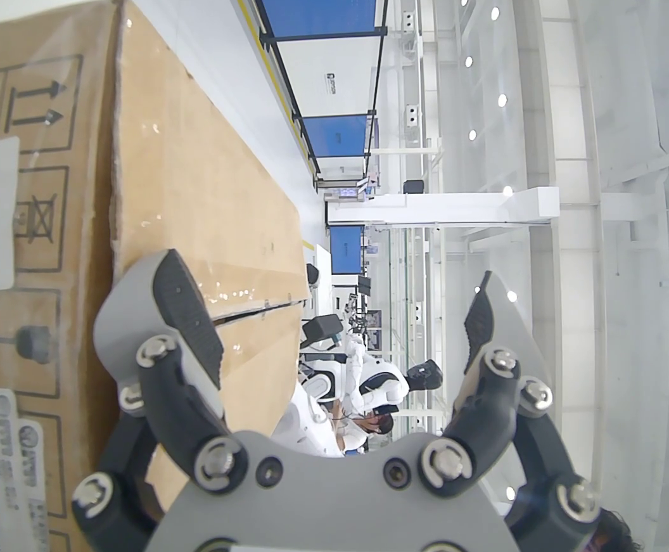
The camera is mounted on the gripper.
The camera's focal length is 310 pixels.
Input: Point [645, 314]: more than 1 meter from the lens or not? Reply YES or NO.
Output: YES
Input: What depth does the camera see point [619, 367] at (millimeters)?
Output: 3624 millimeters
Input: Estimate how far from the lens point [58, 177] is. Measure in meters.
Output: 0.09 meters
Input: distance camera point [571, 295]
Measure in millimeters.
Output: 3985 millimeters
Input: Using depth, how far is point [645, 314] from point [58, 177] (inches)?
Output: 192 inches
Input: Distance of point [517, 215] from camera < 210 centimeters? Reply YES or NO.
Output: NO
